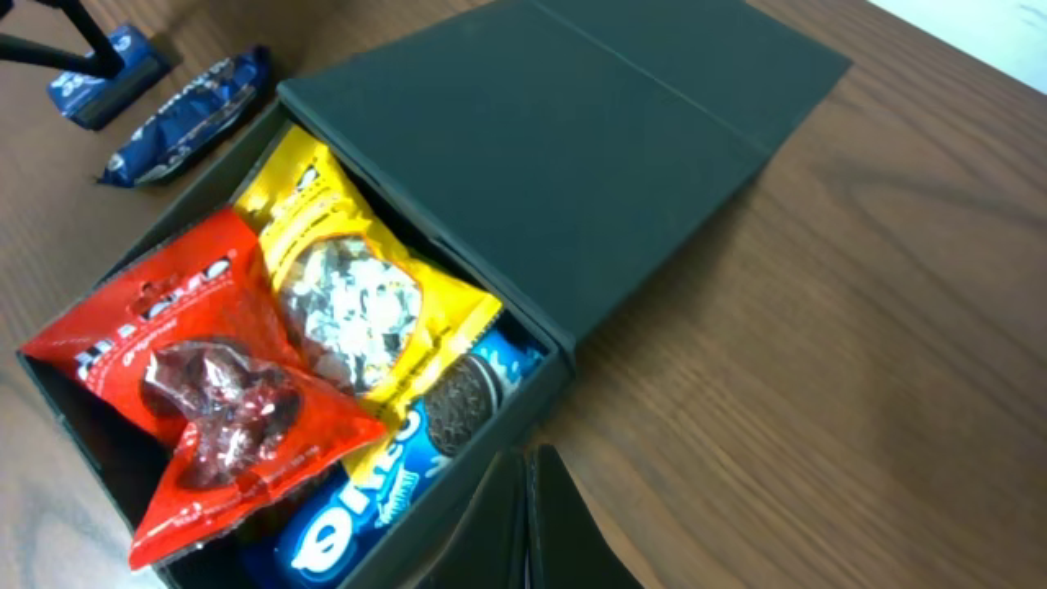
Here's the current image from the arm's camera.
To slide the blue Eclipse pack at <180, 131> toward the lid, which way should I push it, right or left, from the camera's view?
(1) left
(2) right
(2) right
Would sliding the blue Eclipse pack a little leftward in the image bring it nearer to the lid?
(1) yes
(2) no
(2) no
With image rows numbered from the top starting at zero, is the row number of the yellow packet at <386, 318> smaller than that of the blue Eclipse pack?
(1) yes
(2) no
(2) no
